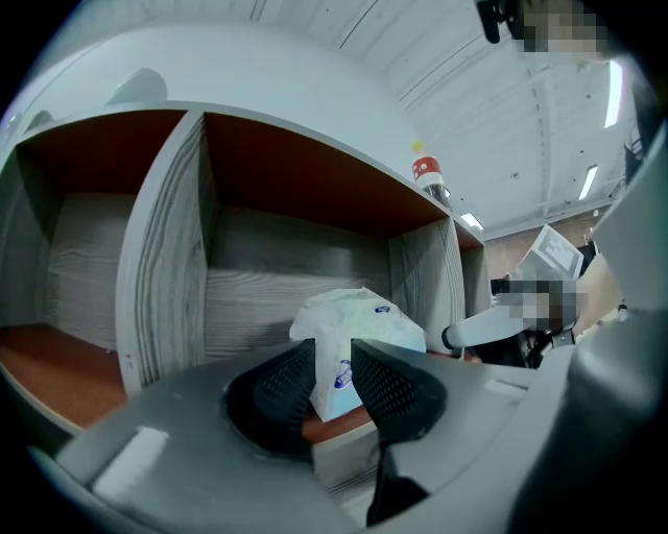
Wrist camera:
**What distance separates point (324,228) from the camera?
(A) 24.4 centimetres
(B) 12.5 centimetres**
A

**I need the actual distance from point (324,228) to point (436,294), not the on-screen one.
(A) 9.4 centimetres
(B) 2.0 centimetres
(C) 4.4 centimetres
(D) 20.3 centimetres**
D

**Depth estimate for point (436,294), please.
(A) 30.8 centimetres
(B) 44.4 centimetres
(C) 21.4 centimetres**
C

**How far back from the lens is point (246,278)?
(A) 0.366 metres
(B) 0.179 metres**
B

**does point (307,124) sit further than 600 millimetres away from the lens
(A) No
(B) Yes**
A

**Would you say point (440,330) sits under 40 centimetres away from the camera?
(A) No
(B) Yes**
B

